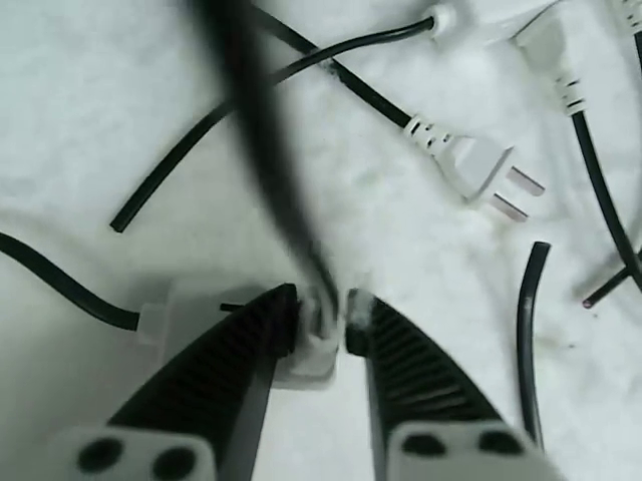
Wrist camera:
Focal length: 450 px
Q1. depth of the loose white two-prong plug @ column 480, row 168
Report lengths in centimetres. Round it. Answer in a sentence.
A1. The depth of the loose white two-prong plug @ column 480, row 168 is 16 centimetres.

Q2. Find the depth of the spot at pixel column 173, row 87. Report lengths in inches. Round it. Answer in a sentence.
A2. From where the picture was taken, the spot at pixel column 173, row 87 is about 6 inches away.

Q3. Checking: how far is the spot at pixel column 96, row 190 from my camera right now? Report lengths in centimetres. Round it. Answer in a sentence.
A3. The estimated depth of the spot at pixel column 96, row 190 from the camera is 14 centimetres.

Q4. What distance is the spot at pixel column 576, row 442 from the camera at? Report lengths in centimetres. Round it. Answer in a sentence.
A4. The camera is separated from the spot at pixel column 576, row 442 by 15 centimetres.

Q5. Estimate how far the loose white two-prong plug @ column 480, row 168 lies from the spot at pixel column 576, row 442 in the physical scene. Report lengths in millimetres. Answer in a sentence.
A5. The Euclidean distance from the spot at pixel column 576, row 442 to the loose white two-prong plug @ column 480, row 168 measures 98 millimetres.

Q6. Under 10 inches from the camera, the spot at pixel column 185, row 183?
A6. Yes

